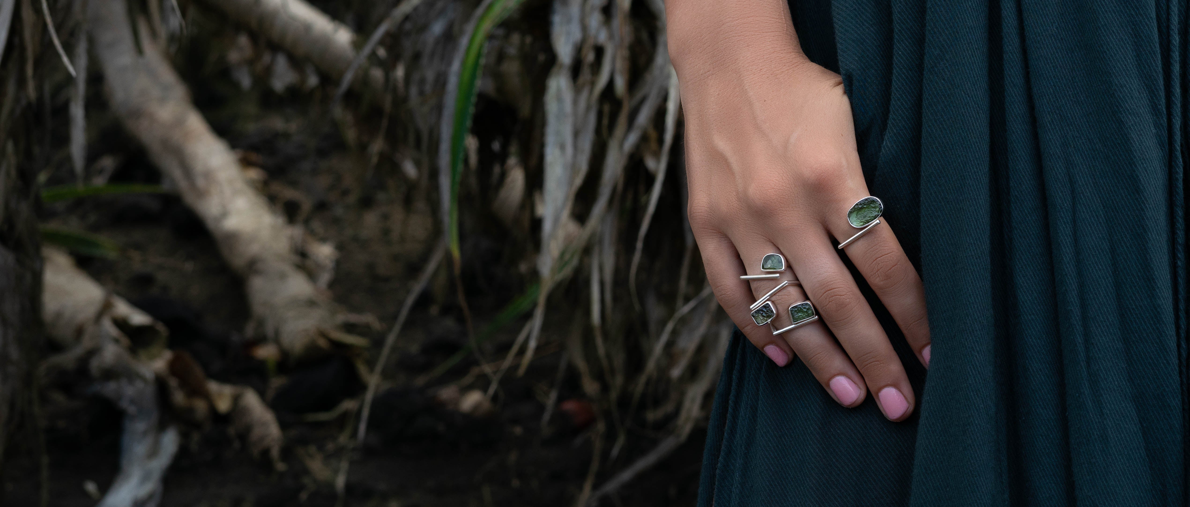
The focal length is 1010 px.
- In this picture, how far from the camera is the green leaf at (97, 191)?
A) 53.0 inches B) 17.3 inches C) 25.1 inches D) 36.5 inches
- D
